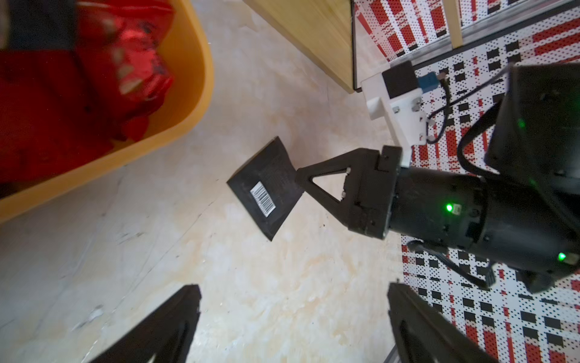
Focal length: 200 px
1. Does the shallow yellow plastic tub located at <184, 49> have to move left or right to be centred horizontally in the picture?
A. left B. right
B. right
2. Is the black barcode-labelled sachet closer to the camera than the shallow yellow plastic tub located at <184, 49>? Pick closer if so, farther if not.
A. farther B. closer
A. farther
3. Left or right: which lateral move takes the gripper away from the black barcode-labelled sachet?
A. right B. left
A. right
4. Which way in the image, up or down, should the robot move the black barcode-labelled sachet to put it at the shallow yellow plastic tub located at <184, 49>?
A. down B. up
B. up
